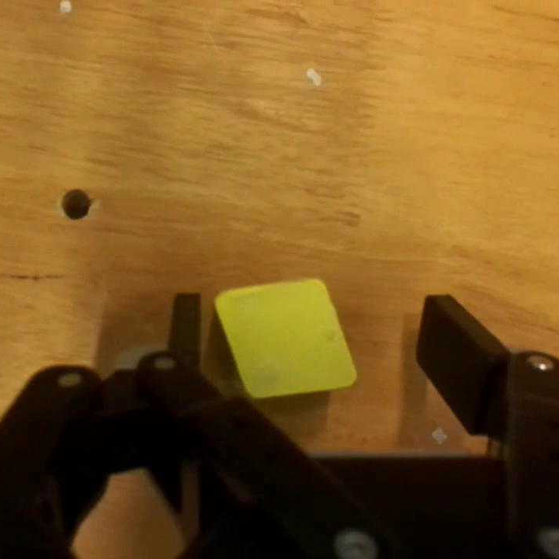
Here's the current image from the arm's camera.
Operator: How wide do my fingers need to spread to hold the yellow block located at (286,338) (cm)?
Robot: 3.6 centimeters or so.
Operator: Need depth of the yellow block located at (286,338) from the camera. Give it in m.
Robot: The yellow block located at (286,338) sits about 0.183 meters away.
